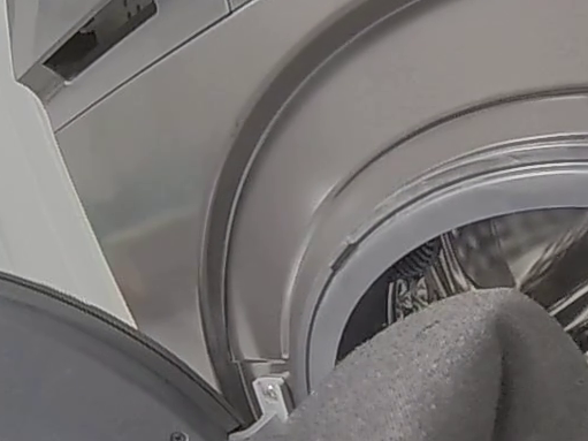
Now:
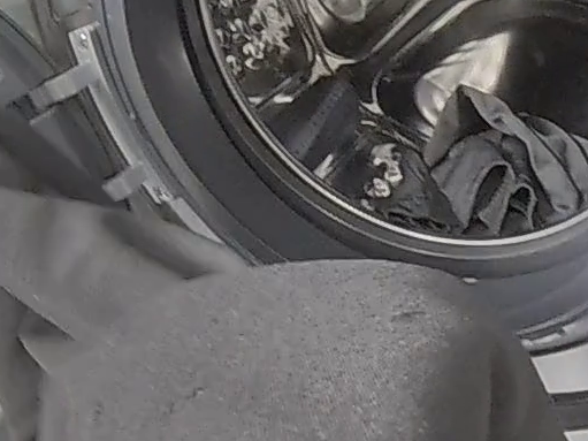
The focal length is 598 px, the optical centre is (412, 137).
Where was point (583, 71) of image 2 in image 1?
out of view
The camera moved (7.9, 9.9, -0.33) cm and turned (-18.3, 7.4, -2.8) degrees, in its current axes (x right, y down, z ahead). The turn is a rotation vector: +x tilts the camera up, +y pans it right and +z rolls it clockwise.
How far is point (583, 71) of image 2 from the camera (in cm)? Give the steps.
Same point in image 1: out of view, so can't triangulate
Depth by eye ≈ 58.7 cm
